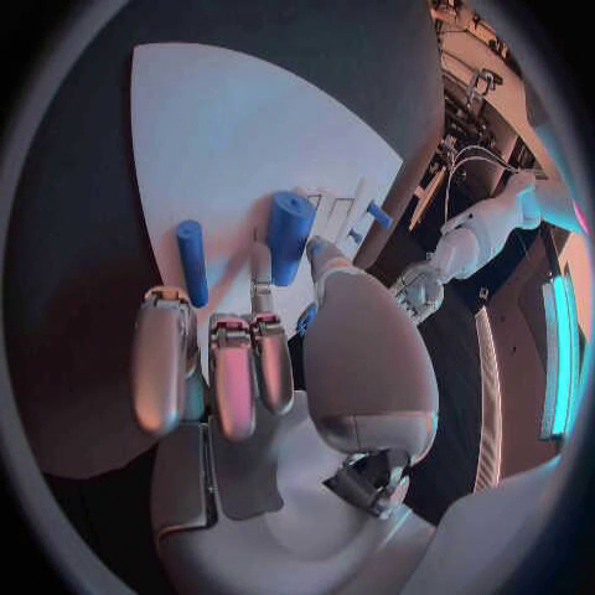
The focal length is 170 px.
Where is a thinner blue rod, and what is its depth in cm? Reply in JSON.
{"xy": [191, 262], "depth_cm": 8.5}
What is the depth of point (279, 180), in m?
0.113
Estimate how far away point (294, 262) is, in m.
0.133
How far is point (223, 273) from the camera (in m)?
0.130
